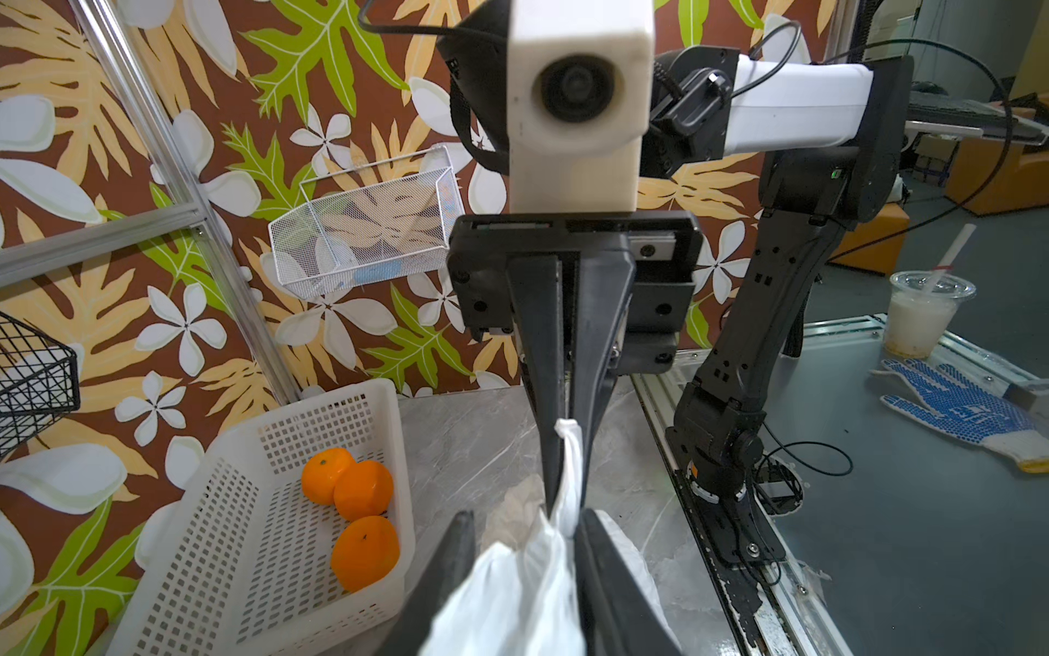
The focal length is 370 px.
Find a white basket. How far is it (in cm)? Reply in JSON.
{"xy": [369, 233], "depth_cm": 65.2}
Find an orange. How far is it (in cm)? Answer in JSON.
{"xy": [333, 461], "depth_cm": 53.9}
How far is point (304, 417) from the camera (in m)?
0.593
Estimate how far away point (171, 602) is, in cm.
38.0
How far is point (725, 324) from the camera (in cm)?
41.1
